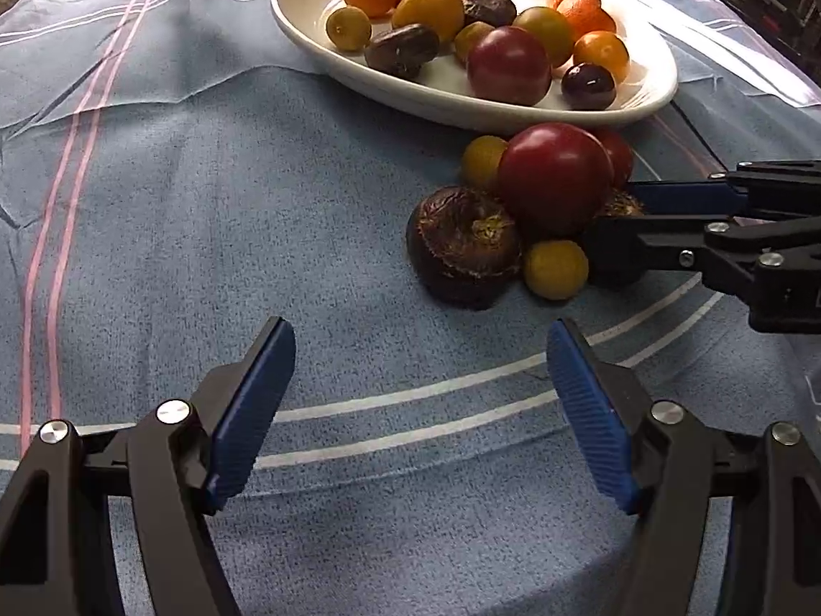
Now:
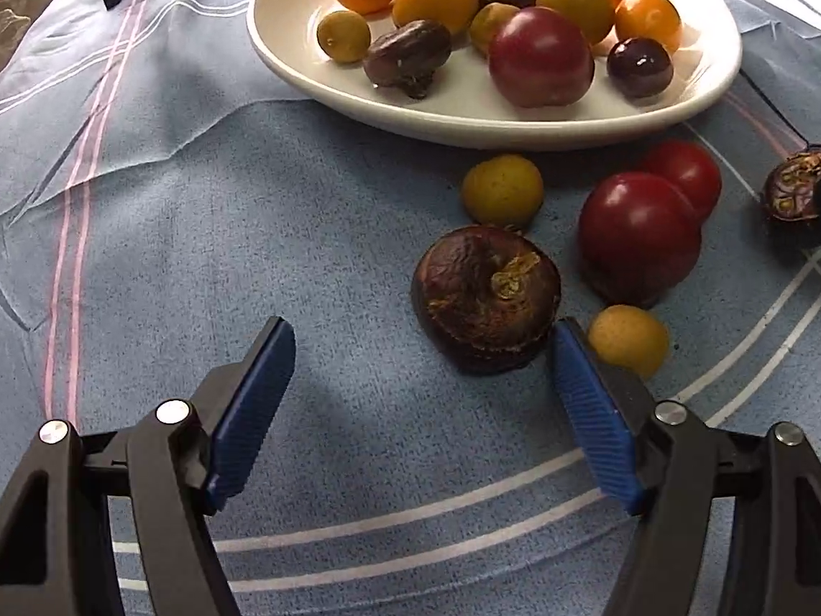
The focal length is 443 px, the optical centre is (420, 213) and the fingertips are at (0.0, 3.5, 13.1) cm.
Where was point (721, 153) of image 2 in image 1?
[650, 166]
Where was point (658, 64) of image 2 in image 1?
[604, 85]
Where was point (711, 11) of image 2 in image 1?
[657, 57]
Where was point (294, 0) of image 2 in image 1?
out of view
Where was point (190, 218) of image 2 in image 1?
[197, 148]
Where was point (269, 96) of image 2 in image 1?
[281, 64]
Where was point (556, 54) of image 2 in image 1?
[523, 63]
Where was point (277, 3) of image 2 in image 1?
out of view
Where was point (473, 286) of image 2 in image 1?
[456, 217]
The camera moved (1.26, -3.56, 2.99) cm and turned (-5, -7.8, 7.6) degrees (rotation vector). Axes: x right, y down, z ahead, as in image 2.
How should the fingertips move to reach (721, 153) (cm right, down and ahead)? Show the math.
In image 1: (650, 166)
Lens distortion: noticeable, but triangulation still works here
With the camera's turn undone = (650, 166) rotated by (5, 7.8, -7.6) degrees = (726, 83)
Shift in y = 83 - 153 = -70 px
Pixels from centre = 83 - 213 = -130 px
Depth = (focal length * move down - pixels from centre * move ahead) / shift = (443 * (-3.56) - (-130) * 2.99) / (-70) = (-1577.08 - (-388.7)) / (-70) = -1188.38 / (-70) = 17.0 cm
Right of the camera ≈ 14.0 cm
Down from the camera ≈ -2.8 cm
Offset = (right, down, depth) - fingertips = (14.0, -2.8, 17.0) - (0.0, 3.5, 13.1) = (14.0, -6.3, 3.9) cm
Between the fingers? no
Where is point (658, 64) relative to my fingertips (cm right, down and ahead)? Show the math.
In image 1: (604, 85)
Lens distortion: noticeable, but triangulation still works here
With the camera's turn undone = (604, 85) rotated by (5, 7.8, -7.6) degrees = (663, 1)
Shift in y = 1 - 64 = -63 px
Pixels from centre = 1 - 213 = -212 px
Depth = (focal length * move down - pixels from centre * move ahead) / shift = (443 * (-3.56) - (-212) * 2.99) / (-63) = (-1577.08 - (-633.88)) / (-63) = -943.2 / (-63) = 15.0 cm
Right of the camera ≈ 9.4 cm
Down from the camera ≈ -5.9 cm
Offset = (right, down, depth) - fingertips = (9.4, -5.9, 15.0) - (0.0, 3.5, 13.1) = (9.4, -9.4, 1.9) cm
Between the fingers? no
